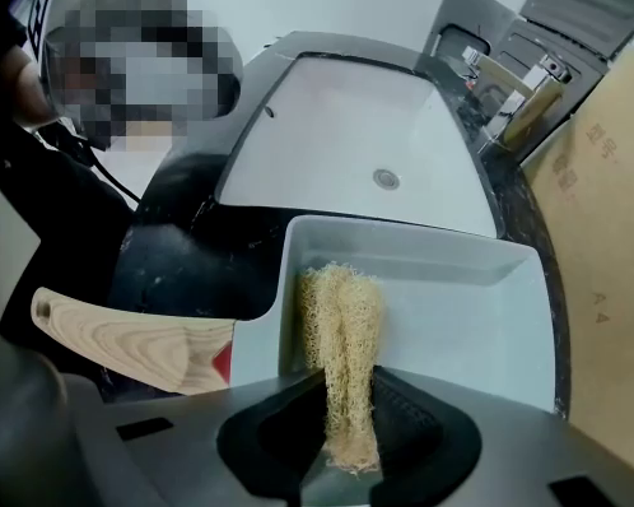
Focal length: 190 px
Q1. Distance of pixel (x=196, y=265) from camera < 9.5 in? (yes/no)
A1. yes

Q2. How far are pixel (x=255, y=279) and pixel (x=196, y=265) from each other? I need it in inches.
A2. around 2.0 in

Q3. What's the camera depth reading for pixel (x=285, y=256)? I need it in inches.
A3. around 4.0 in

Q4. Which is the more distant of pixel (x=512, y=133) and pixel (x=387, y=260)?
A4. pixel (x=512, y=133)

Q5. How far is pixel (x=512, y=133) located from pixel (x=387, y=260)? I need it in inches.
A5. around 13.1 in

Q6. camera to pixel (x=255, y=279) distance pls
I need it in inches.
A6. around 5.4 in

